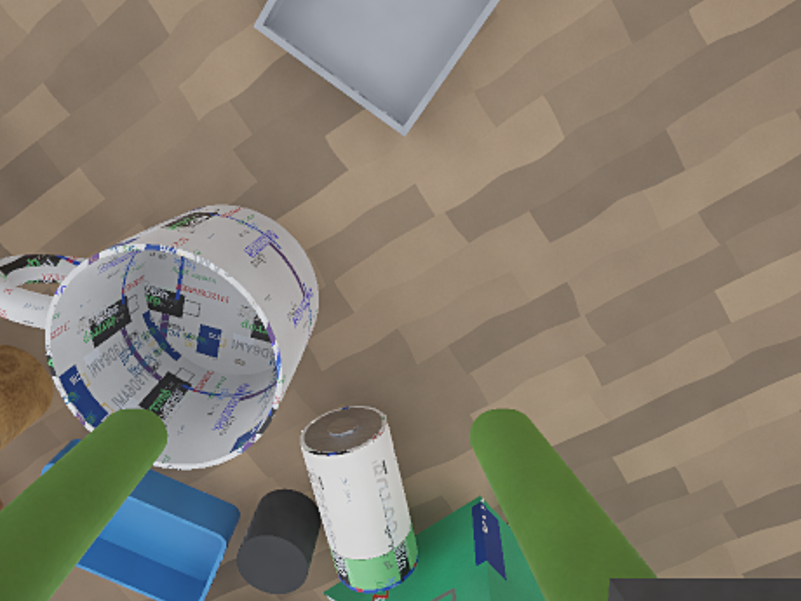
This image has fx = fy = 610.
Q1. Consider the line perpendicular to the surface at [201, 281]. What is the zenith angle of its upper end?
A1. 0 deg

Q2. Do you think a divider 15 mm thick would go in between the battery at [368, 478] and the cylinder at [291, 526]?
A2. no

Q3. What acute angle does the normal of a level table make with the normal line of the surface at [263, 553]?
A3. 0 deg

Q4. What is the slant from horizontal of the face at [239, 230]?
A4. 89 deg

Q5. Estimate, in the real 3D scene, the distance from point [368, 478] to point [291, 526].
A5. 46 mm

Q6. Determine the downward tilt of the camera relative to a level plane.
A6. 70 deg

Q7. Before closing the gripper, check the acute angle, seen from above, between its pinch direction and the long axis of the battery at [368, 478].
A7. 77 deg

